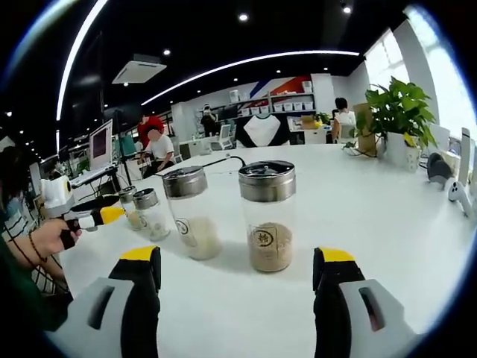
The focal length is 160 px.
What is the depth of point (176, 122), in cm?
557.7
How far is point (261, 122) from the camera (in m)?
1.270
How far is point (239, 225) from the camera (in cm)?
26.6
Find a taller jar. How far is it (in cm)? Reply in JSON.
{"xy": [267, 215], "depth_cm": 13.2}
